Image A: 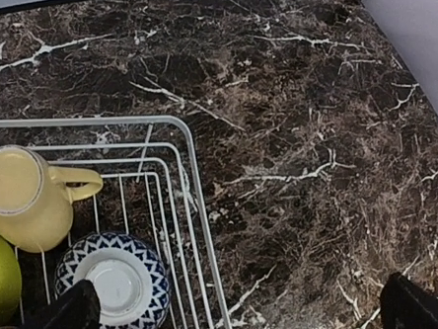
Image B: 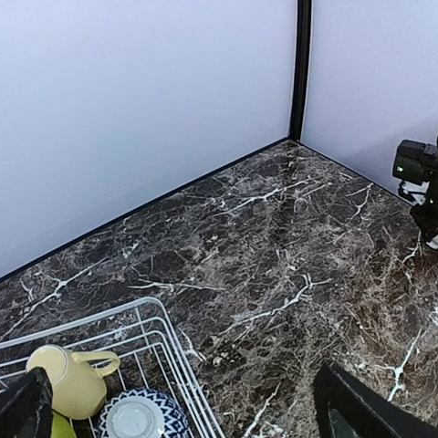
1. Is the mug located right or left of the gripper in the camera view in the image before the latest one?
Left
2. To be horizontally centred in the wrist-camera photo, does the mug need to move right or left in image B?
Right
